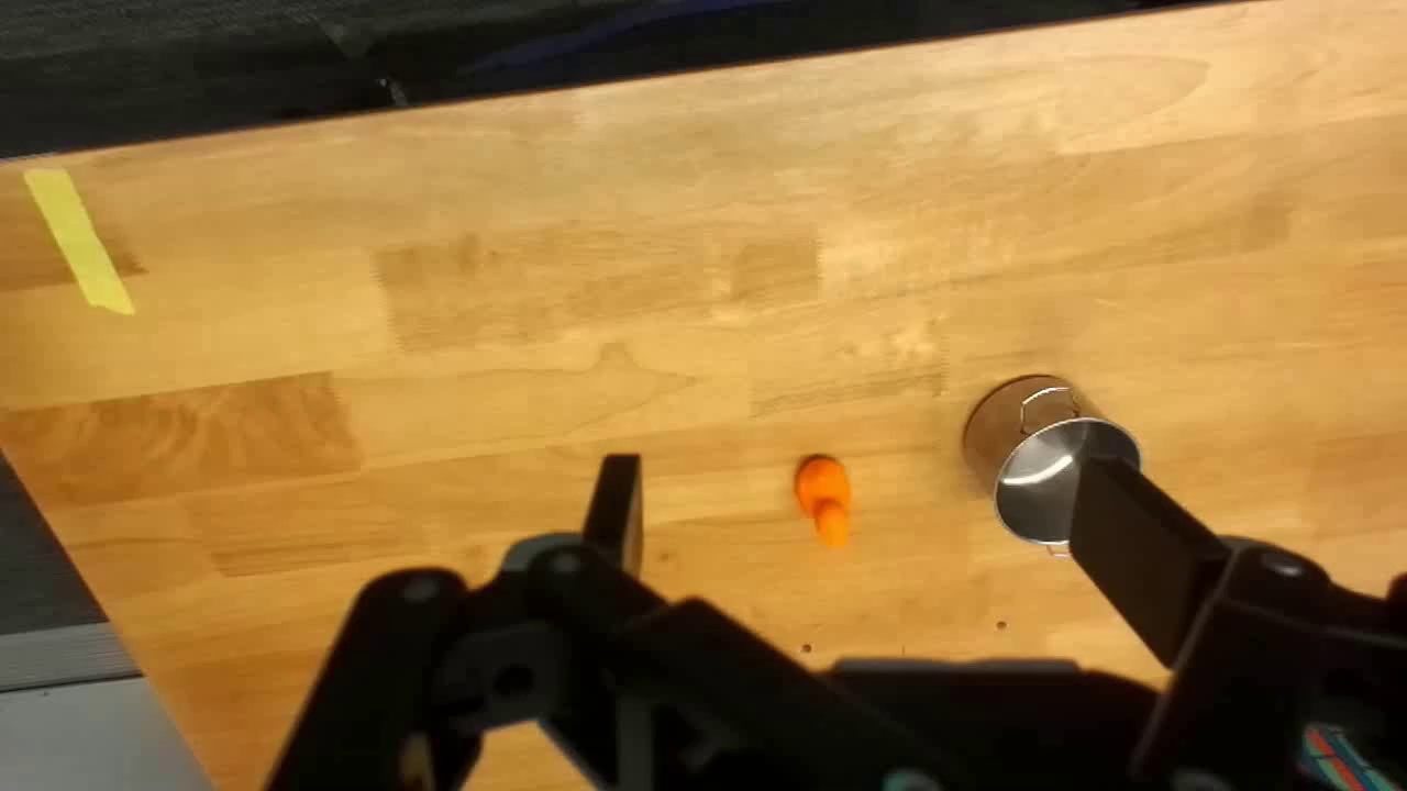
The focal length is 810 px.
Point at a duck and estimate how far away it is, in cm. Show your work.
Location: (823, 494)
Edge pixels: (822, 455), (822, 542)
Size in the image = 542 - 455 = 87 px
Actual size ≈ 6.0 cm
Depth = focal length * actual size / size in the image = 810 * 6.0 / 87 = 55.9 cm
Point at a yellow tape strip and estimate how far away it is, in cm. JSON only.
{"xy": [80, 242], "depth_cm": 47.3}
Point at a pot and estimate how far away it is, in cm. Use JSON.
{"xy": [1005, 429], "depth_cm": 53.1}
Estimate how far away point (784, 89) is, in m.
0.451
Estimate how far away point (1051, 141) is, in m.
0.471
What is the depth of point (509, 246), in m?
0.486
